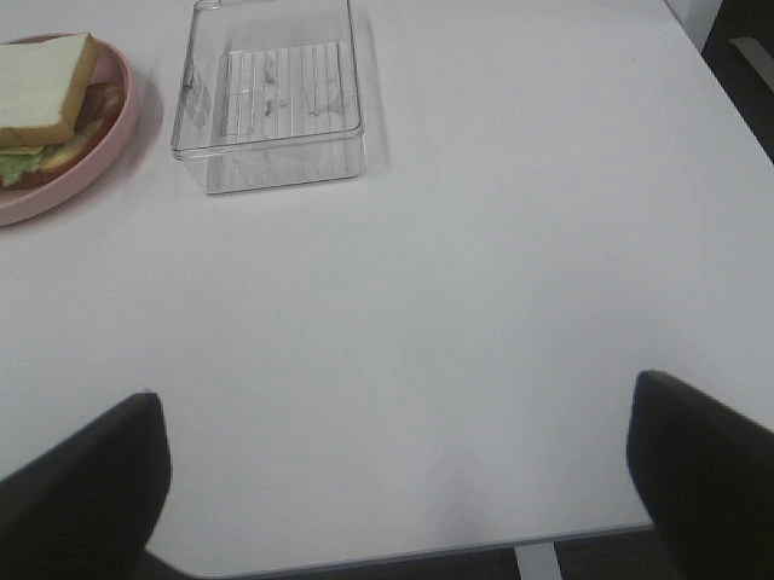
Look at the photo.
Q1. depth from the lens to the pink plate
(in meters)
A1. I'd estimate 0.419 metres.

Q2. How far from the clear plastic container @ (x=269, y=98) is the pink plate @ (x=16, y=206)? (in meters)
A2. Roughly 0.204 metres.

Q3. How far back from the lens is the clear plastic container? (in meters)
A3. I'd say 0.506 metres.

